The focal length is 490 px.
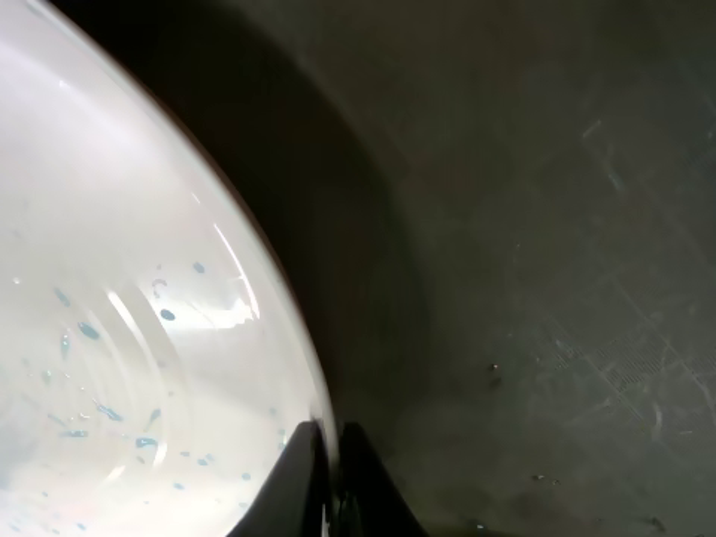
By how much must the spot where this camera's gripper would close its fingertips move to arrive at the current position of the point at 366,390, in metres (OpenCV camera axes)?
(0.007, -0.009, 0.007)

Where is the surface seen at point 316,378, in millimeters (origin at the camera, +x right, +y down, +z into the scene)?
(-8, 22, 97)

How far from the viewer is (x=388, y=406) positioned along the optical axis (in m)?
0.10

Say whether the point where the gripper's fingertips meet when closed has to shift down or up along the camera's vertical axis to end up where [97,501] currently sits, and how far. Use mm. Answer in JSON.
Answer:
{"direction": "down", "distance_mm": 27}

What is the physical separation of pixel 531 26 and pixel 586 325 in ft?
0.17

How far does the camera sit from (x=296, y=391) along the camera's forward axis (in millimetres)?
99

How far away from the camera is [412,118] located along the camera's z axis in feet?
0.25

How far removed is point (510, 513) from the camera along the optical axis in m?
0.12

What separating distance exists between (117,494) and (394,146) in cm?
11.2

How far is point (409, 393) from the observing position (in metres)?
0.10

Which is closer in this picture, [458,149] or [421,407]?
[458,149]

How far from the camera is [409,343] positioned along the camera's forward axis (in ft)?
0.31

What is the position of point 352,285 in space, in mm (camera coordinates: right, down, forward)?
(-1, 3, 90)

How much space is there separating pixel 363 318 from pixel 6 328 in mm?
77

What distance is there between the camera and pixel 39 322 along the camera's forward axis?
9.8cm

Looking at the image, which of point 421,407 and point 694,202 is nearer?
point 694,202

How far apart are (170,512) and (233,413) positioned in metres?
0.04

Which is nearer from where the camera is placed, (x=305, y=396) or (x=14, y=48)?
(x=14, y=48)

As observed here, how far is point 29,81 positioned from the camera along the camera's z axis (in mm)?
77

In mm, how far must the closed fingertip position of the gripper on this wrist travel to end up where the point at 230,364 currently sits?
25

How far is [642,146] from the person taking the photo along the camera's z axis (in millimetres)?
76

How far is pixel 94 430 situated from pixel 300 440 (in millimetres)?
61

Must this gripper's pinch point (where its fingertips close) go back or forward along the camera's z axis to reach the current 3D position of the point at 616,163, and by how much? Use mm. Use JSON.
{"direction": "back", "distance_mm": 17}

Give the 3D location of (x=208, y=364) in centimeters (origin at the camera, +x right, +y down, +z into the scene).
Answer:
(-3.1, 2.0, 9.9)
